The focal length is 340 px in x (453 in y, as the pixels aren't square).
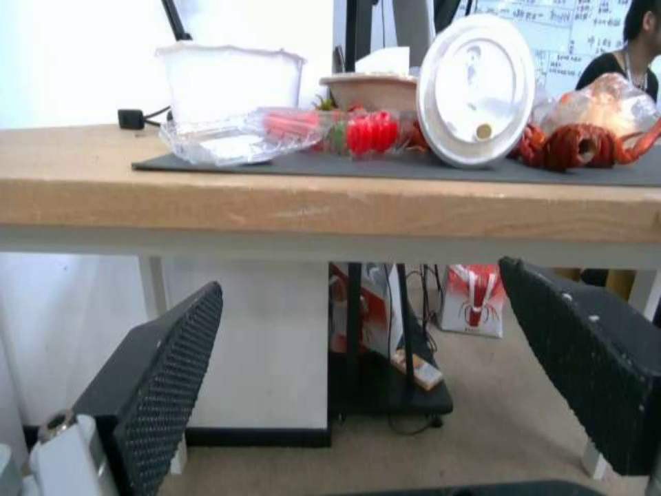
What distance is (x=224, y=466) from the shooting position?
955 millimetres

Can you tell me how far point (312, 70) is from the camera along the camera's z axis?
2.411ft

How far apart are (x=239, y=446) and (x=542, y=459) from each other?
92.0cm

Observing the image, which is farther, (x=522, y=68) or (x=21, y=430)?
(x=21, y=430)

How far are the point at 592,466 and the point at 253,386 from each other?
39.08 inches

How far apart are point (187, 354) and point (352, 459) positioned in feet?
3.297

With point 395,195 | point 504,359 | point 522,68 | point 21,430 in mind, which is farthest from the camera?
point 504,359

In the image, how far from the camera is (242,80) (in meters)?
0.429

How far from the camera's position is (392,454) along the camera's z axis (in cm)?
101.0

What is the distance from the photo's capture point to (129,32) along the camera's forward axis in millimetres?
750

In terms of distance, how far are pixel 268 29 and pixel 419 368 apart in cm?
92.8

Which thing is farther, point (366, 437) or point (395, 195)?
point (366, 437)

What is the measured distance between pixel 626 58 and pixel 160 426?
7.423ft

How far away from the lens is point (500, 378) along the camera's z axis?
1.328 metres

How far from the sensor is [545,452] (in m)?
1.035

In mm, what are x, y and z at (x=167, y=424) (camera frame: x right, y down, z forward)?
(-40, 31, 80)

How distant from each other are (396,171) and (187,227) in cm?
14.2

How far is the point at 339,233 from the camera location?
20.0 cm

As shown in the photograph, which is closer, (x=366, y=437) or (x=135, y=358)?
(x=135, y=358)

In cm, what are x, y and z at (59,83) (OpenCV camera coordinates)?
(-64.8, -30.3, 77.0)

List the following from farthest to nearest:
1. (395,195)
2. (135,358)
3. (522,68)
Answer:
(522,68), (395,195), (135,358)

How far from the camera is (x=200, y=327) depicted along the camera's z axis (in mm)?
96

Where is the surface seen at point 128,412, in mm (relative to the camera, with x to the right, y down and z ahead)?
(-41, 24, 66)
